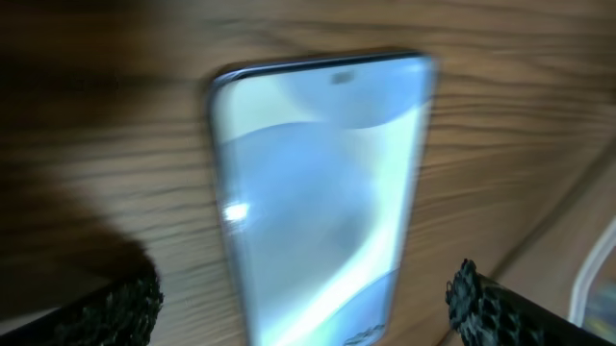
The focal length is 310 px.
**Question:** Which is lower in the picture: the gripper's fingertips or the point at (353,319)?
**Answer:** the point at (353,319)

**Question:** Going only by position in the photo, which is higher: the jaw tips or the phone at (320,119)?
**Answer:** the phone at (320,119)

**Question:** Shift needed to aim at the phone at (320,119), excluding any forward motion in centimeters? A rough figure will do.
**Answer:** 0 cm to the right; 4 cm up

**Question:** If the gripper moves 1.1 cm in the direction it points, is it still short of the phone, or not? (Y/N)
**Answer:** Y

